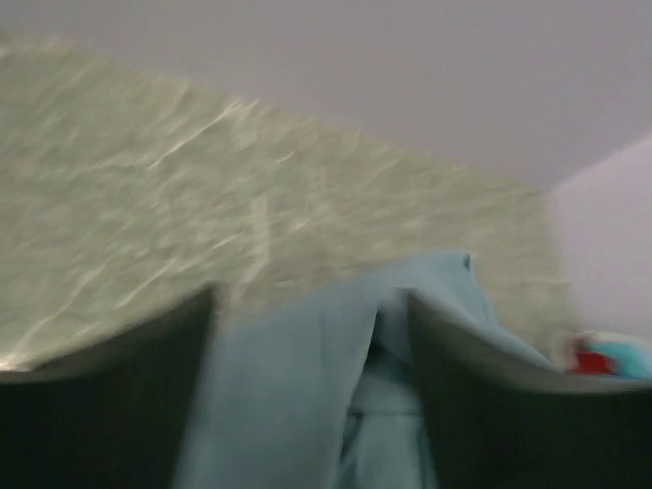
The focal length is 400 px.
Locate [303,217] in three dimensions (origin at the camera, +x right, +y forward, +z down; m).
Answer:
(-0.031, 0.573, -0.042)

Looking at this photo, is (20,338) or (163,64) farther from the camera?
(163,64)

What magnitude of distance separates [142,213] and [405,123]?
44.5cm

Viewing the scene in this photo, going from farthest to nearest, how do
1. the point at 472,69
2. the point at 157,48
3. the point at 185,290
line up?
1. the point at 472,69
2. the point at 157,48
3. the point at 185,290

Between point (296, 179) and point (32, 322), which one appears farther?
point (296, 179)

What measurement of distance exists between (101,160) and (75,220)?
0.273 feet

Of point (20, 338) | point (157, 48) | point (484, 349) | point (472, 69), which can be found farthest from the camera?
point (472, 69)

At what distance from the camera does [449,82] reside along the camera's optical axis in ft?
1.951

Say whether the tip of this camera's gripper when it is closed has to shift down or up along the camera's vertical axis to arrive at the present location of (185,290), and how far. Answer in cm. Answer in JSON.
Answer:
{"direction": "down", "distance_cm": 3.3}

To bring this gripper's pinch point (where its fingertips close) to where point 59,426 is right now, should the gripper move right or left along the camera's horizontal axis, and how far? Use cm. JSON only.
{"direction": "left", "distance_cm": 3.3}

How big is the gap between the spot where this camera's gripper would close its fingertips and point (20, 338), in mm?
371

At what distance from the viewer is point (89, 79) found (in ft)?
1.654

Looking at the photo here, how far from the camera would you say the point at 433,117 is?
66.8 centimetres

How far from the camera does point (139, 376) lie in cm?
8.0

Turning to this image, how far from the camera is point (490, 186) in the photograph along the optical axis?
2.650ft

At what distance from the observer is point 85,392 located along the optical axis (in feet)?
0.205

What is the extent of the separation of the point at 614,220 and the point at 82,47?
0.932 m

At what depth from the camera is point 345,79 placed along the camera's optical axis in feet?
1.924

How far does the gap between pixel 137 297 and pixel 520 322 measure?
0.614 meters

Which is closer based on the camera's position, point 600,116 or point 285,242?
point 285,242

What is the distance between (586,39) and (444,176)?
0.961 ft

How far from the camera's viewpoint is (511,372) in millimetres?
72

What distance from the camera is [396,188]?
0.682m

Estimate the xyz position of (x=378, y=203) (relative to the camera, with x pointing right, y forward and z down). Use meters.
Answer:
(0.088, 0.650, -0.071)

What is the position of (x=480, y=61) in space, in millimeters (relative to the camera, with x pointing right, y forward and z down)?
(221, 560, -263)

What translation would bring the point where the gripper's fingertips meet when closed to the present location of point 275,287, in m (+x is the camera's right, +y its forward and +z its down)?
(-0.057, 0.365, 0.035)

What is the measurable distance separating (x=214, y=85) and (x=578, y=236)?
0.757 m
